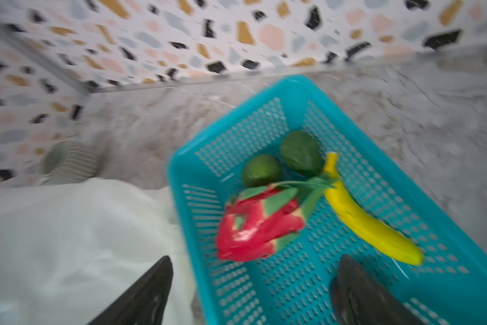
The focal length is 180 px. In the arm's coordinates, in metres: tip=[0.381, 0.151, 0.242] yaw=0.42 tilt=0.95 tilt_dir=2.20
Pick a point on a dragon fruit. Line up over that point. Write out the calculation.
Dragon fruit: at (266, 217)
Going straight down, the gripper lands at: (293, 258)
Gap right in the image ≈ -0.020 m
Gap up in the image ≈ 0.044 m
Image right, in the arm's axes = (cos(yaw), sin(yaw)) = (cos(0.42), sin(0.42)) = (0.913, 0.408)
Image up, in the arm's axes = (-sin(yaw), cos(yaw)) = (-0.408, 0.913)
Move = gap right × image right + gap up × image up = -0.020 × (0.913, 0.408) + 0.044 × (-0.408, 0.913) = (-0.036, 0.032) m
Goal = tip + move = (0.381, 0.151) + (-0.036, 0.032) = (0.345, 0.183) m
Length of the move = √((-0.036)² + 0.032²) = 0.048 m
Lined up to begin with (within 0.02 m)? 0.048 ≥ 0.02, so no
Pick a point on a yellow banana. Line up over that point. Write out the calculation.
Yellow banana: at (392, 244)
Going straight down, the gripper lands at: (293, 258)
Gap right in the image ≈ 0.123 m
Gap up in the image ≈ 0.014 m
Image right, in the arm's axes = (cos(yaw), sin(yaw)) = (cos(0.42), sin(0.42)) = (0.913, 0.408)
Image up, in the arm's axes = (-sin(yaw), cos(yaw)) = (-0.408, 0.913)
Move = gap right × image right + gap up × image up = 0.123 × (0.913, 0.408) + 0.014 × (-0.408, 0.913) = (0.107, 0.063) m
Goal = tip + move = (0.381, 0.151) + (0.107, 0.063) = (0.488, 0.214) m
Length of the move = √(0.107² + 0.063²) = 0.124 m
Lined up to begin with (within 0.02 m)? 0.124 ≥ 0.02, so no
